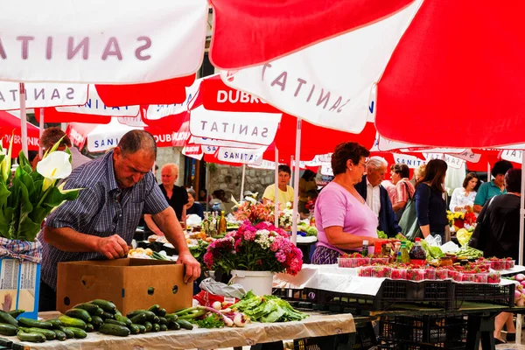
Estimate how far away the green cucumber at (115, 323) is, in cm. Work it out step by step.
Edges: (104, 321), (127, 324)
Physical size ≈ 11.3 cm
Size in pixels = √((127 - 104)² + (324 - 321)²) = 23 px
Focal length ≈ 1460 px
Depth = focal length · physical size / size in pixels = 1460 · 11.3 / 23 = 717.3 cm
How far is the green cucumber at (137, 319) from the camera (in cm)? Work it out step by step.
Edges: (129, 318), (146, 318)
Physical size ≈ 8.2 cm
Size in pixels = 146 - 129 = 17 px
Depth = focal length · physical size / size in pixels = 1460 · 8.2 / 17 = 704.2 cm
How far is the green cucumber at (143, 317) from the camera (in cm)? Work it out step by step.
Edges: (127, 318), (154, 313)
Physical size ≈ 13.8 cm
Size in pixels = √((154 - 127)² + (318 - 313)²) = 27 px
Depth = focal length · physical size / size in pixels = 1460 · 13.8 / 27 = 746.2 cm
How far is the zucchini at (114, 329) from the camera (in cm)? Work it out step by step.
Edges: (99, 327), (130, 331)
Physical size ≈ 14.9 cm
Size in pixels = √((130 - 99)² + (331 - 327)²) = 31 px
Depth = focal length · physical size / size in pixels = 1460 · 14.9 / 31 = 701.7 cm
